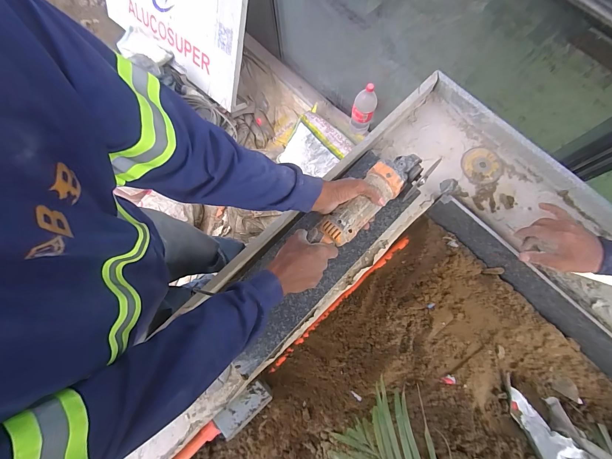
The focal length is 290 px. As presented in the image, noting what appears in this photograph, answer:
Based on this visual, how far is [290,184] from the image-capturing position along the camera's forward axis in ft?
1.555

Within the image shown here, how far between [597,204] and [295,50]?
4.622 feet

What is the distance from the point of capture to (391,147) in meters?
0.676

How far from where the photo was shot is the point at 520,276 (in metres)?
0.600

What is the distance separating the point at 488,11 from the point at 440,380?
1.847 m

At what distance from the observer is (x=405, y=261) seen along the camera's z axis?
69.7 cm

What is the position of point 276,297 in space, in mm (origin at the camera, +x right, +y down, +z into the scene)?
(-47, 108, 466)

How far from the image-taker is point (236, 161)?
40.9 cm

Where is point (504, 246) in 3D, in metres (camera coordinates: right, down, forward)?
(0.390, 0.034, 0.574)

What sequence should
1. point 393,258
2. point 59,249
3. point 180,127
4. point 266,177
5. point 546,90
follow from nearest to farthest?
point 59,249 < point 180,127 < point 266,177 < point 393,258 < point 546,90

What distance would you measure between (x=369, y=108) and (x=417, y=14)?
2.586ft

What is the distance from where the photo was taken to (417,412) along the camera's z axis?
0.596 meters

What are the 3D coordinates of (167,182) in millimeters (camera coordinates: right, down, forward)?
(-167, -57, 353)

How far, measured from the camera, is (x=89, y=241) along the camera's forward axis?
275 mm

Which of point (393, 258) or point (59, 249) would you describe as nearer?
point (59, 249)

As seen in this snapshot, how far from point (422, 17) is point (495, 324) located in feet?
5.318

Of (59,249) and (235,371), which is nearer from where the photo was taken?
(59,249)

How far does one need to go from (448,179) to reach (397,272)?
0.240 m

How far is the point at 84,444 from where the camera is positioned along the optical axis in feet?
0.781

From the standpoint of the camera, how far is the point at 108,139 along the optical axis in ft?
0.884

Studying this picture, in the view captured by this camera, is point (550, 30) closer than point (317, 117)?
No

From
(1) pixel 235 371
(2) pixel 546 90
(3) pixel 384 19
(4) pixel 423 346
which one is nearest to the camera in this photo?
(1) pixel 235 371

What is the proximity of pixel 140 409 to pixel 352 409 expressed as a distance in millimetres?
467
